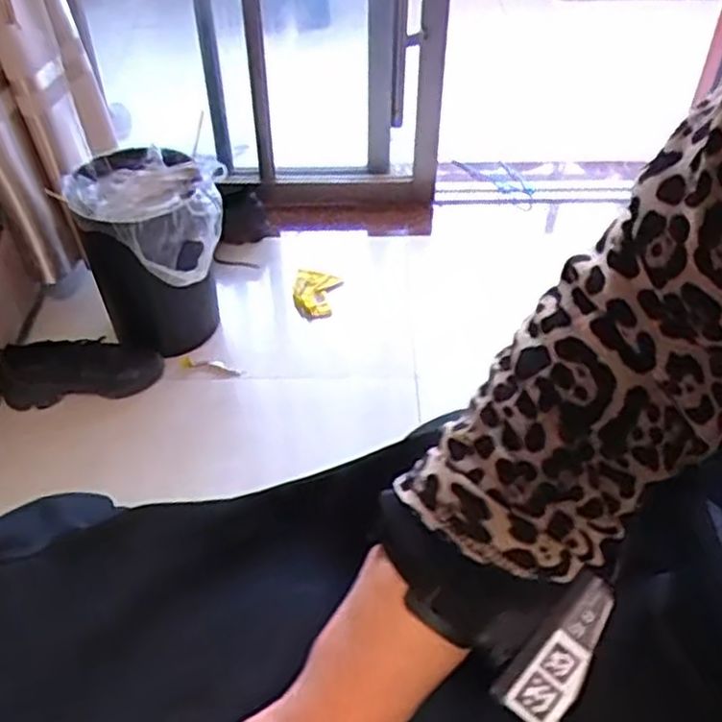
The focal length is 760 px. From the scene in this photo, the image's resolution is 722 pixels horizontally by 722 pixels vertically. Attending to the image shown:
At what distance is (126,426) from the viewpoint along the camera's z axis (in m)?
1.289

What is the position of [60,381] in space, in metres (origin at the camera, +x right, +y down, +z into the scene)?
(-0.491, 0.034, 1.244)

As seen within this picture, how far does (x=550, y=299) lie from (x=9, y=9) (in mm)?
1100

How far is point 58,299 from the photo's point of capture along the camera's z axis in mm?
1347

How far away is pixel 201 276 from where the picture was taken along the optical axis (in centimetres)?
123.6

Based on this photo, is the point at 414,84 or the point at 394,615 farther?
the point at 414,84

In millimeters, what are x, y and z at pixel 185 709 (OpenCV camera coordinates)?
(-96, 191, 419)

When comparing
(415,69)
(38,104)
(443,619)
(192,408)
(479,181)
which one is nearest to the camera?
(443,619)

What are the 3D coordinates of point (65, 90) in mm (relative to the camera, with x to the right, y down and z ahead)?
(-474, -434, 1225)

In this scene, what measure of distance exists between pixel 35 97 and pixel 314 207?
0.675 m

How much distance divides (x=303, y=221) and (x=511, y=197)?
0.489m

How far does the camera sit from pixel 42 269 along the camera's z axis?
1310 millimetres

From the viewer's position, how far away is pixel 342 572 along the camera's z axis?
1.574 feet

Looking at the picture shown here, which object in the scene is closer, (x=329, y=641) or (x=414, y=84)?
(x=329, y=641)

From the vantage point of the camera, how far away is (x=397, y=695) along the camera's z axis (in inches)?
12.57

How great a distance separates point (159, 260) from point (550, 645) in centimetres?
99.1

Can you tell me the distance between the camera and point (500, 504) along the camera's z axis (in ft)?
0.995

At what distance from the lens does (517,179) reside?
179.5cm

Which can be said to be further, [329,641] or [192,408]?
[192,408]

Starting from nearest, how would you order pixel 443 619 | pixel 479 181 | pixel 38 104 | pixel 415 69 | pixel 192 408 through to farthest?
pixel 443 619 < pixel 38 104 < pixel 192 408 < pixel 415 69 < pixel 479 181

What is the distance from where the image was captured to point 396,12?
4.633 ft

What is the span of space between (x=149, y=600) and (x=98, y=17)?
2153 mm

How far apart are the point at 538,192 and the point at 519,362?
158.4 centimetres
